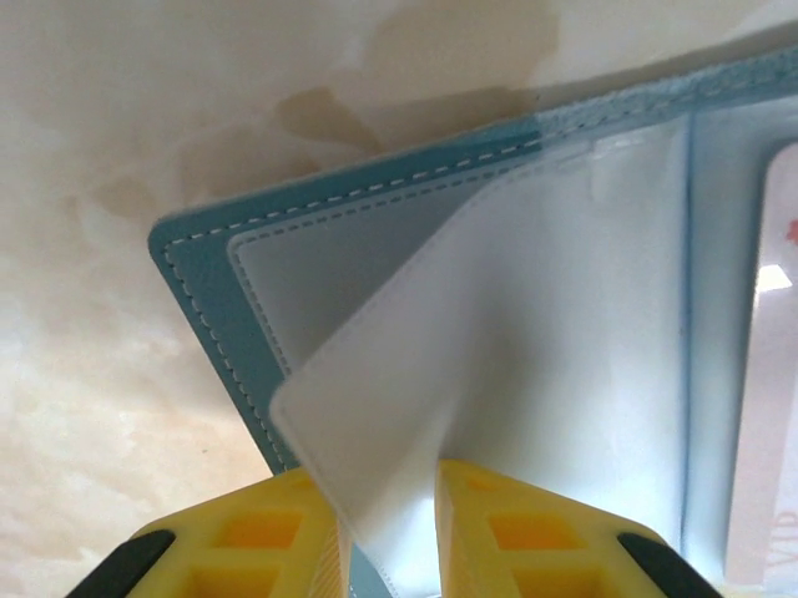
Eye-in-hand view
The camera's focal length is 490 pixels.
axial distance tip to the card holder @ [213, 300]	0.009 meters
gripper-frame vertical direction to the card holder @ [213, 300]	up
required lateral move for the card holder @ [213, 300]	left
